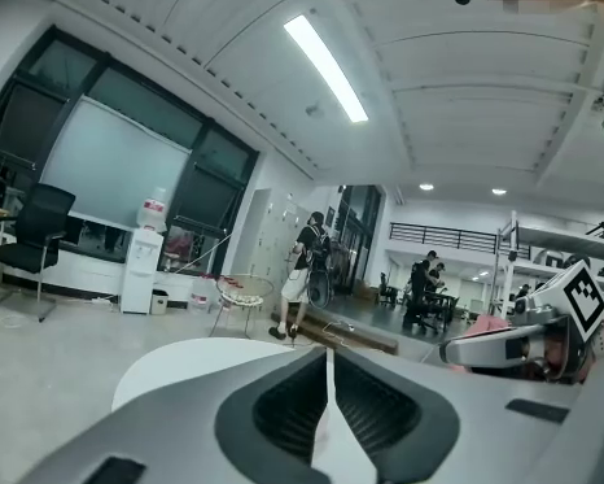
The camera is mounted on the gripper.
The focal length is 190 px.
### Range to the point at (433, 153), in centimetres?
About 223.3 cm from the camera.

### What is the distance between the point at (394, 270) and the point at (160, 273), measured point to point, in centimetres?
Just about 583.9 cm.

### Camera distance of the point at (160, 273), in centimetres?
Depth: 203.9 cm.

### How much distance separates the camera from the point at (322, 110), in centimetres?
Roughly 181.5 cm from the viewpoint.

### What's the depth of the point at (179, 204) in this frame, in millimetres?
Approximately 2384 mm.

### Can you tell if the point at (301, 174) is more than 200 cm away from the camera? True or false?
true

